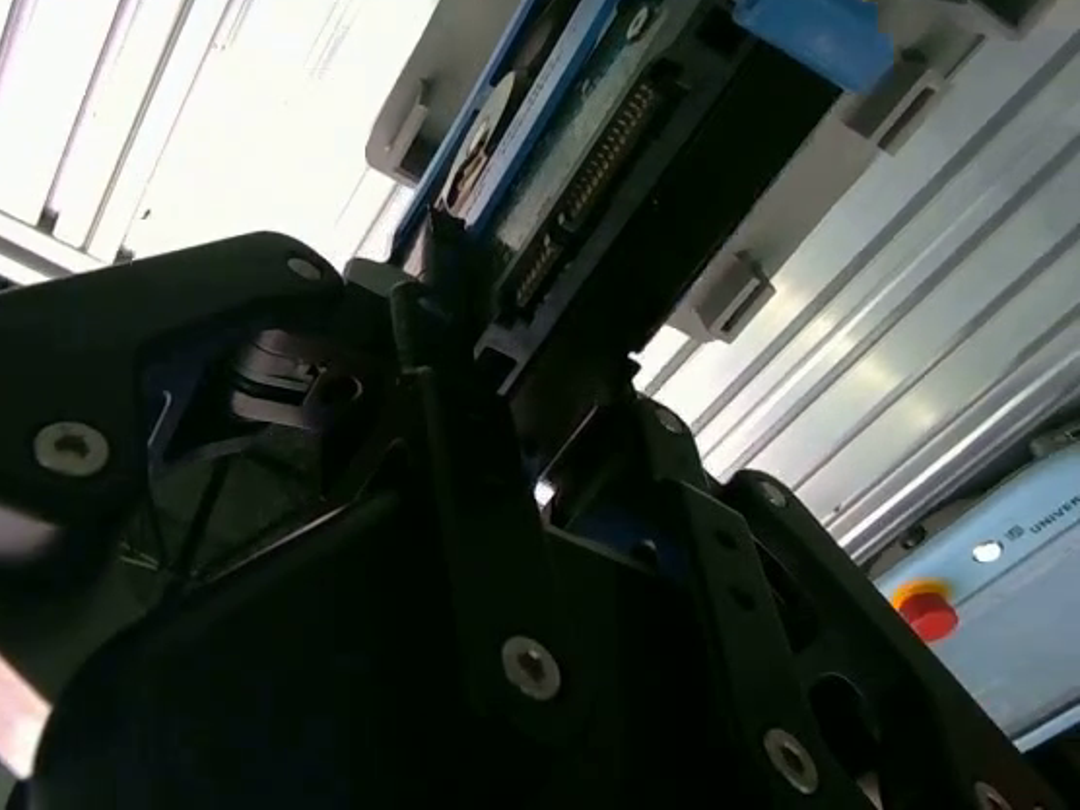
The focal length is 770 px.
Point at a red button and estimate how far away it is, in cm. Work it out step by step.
Location: (931, 616)
Endpoints: (909, 594), (948, 634)
Span in the image = sqrt((948 - 909)**2 + (634 - 594)**2) = 56 px
Physical span ~ 3.1 cm
Distance = focal length * physical span / span in the image = 770 * 3.1 / 56 = 42.6 cm
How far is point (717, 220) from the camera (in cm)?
11.0
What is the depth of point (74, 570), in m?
0.07
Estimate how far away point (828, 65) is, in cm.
9.7
